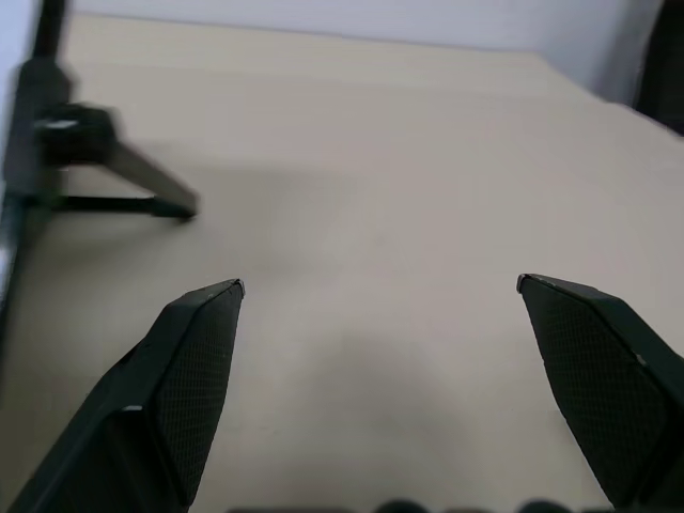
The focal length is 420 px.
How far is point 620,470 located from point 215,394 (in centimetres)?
7.2

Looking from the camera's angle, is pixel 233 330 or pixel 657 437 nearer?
pixel 657 437

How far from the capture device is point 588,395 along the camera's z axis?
0.075 m

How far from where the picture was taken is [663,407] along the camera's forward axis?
0.059 meters

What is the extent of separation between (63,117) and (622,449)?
0.143m

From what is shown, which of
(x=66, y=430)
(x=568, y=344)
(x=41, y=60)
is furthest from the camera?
(x=41, y=60)

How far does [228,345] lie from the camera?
9.2 cm

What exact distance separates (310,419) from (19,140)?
0.367 feet

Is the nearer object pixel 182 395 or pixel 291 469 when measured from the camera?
pixel 182 395

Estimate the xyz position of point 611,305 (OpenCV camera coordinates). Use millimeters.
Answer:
(49, 9, 75)

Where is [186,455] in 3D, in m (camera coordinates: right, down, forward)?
(-0.024, 0.032, 0.068)

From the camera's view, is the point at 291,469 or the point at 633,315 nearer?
the point at 633,315

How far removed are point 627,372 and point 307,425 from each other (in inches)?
3.69

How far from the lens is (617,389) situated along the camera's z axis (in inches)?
2.66

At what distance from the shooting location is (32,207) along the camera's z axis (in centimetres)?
10.6

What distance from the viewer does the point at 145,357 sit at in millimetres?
65

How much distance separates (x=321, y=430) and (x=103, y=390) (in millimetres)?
85

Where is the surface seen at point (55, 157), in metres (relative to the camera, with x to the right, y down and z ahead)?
(-0.075, -0.026, 0.111)

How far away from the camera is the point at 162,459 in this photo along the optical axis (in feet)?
0.204

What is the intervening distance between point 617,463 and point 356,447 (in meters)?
0.077

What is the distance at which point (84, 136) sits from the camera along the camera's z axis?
11.2cm

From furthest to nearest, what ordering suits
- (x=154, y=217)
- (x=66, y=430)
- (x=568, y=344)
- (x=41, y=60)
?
(x=154, y=217) > (x=41, y=60) > (x=568, y=344) > (x=66, y=430)

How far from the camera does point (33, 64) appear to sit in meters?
0.115
